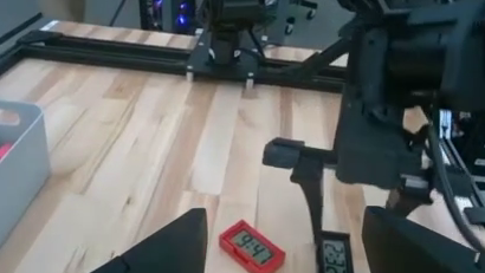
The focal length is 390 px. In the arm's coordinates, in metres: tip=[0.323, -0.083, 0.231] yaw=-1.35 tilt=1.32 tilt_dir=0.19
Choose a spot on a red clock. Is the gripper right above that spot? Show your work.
Red clock: pixel (244, 242)
Spot straight below the gripper: below the picture
Error right in the picture ≈ 0.000 m
Error up in the picture ≈ 0.197 m
Picture right, in the arm's axes = (cos(yaw), sin(yaw)) = (cos(-1.35), sin(-1.35)) = (0.219, -0.976)
Picture up, in the arm's axes = (-sin(yaw), cos(yaw)) = (0.976, 0.219)
Move = error right · picture right + error up · picture up = 0.000 · (0.219, -0.976) + 0.197 · (0.976, 0.219) = (0.192, 0.043) m
Target = tip + move = (0.323, -0.083) + (0.192, 0.043) = (0.515, -0.040) m
Length of the move = √(0.192² + 0.043²) = 0.197 m
Lined up (within 0.02 m)? 0.197 ≥ 0.02, so no
